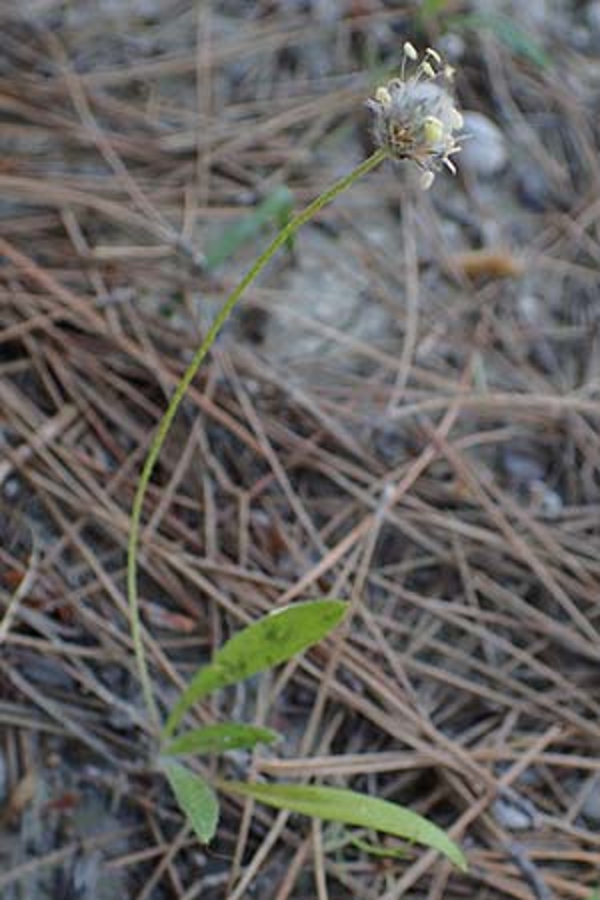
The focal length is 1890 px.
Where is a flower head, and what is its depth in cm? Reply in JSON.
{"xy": [419, 115], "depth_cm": 24.4}
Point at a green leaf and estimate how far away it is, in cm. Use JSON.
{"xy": [351, 813], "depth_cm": 28.4}
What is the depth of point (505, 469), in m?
0.373
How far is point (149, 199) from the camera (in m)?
0.390
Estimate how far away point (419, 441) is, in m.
0.368
